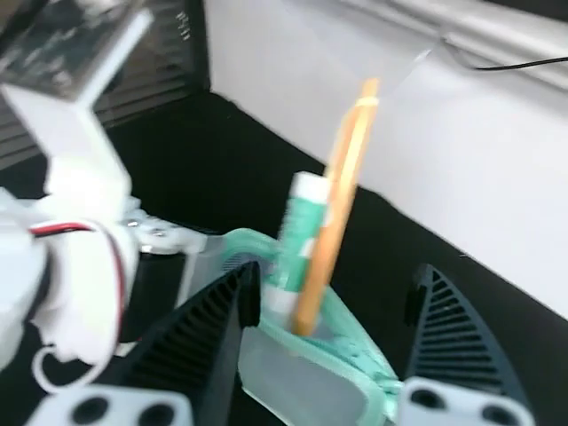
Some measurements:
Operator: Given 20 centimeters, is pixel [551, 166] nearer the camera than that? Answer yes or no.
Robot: no
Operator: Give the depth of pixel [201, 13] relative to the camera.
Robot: 72.5 centimeters
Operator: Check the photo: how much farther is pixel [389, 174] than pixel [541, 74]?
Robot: 20.4 centimeters
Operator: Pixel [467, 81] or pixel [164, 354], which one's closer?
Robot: pixel [164, 354]
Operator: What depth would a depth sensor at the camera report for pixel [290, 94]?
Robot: 65.0 centimeters
